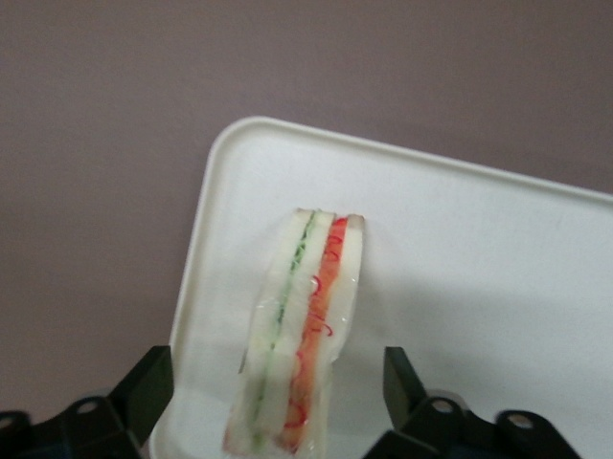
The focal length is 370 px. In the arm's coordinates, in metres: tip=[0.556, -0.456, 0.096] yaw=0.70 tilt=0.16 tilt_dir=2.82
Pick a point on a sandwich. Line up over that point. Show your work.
Sandwich: at (302, 331)
Where the gripper would land: (286, 342)
Error right in the image ≈ 0.007 m
Error up in the image ≈ 0.003 m
Image right, in the arm's axes = (cos(yaw), sin(yaw)) = (cos(0.70), sin(0.70)) = (0.765, 0.644)
Image up, in the arm's axes = (-sin(yaw), cos(yaw)) = (-0.644, 0.765)
Move = error right × image right + error up × image up = 0.007 × (0.765, 0.644) + 0.003 × (-0.644, 0.765) = (0.003, 0.007) m
Goal = tip + move = (0.556, -0.456) + (0.003, 0.007) = (0.559, -0.449) m
Distance to move = √(0.003² + 0.007²) = 0.008 m
Lined up before the move (within 0.02 m)? 0.008 < 0.02, so yes
